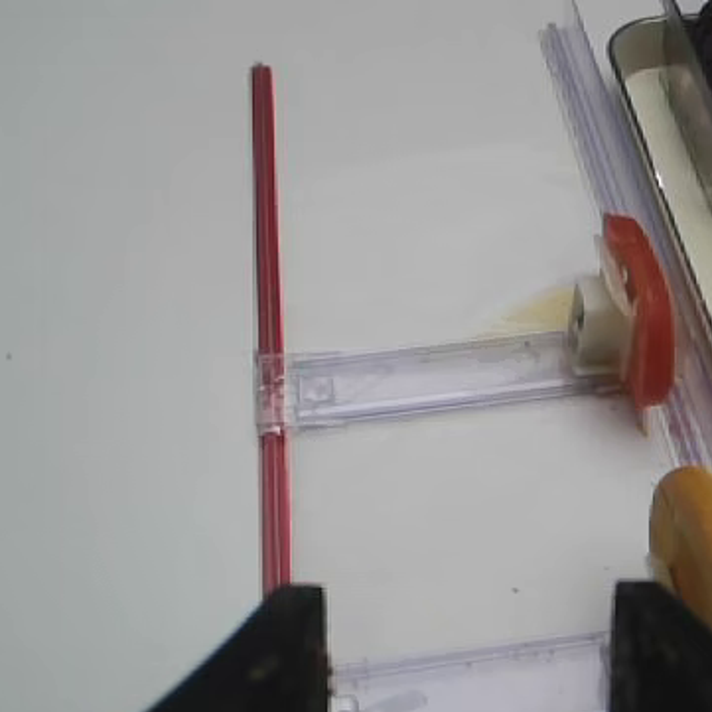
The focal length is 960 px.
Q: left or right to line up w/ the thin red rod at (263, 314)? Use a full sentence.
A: In the photo, the thin red rod at (263, 314) is found to the left of the gripper.
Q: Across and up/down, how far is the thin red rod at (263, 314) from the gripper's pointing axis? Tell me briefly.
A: Move 8.7cm left and 4.1cm down.
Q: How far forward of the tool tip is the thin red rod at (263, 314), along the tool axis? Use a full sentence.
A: The forward distance from the fingertips along the gripper's axis to the thin red rod at (263, 314) is 32.0cm.
